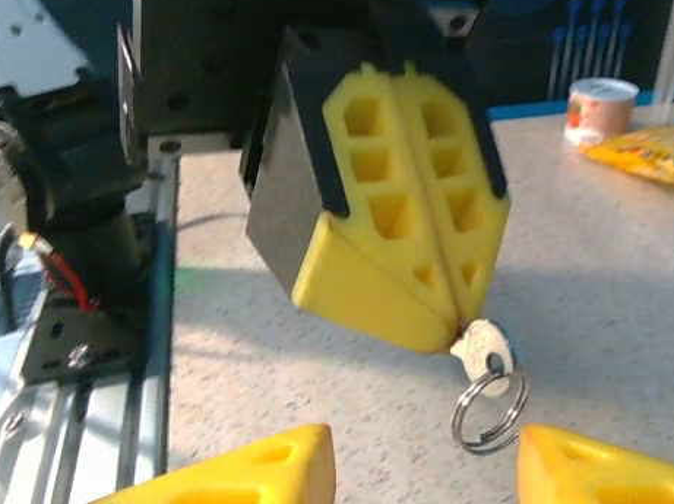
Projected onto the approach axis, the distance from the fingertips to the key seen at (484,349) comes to 3.0 cm.
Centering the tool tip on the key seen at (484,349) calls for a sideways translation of 1.3 cm to the right.
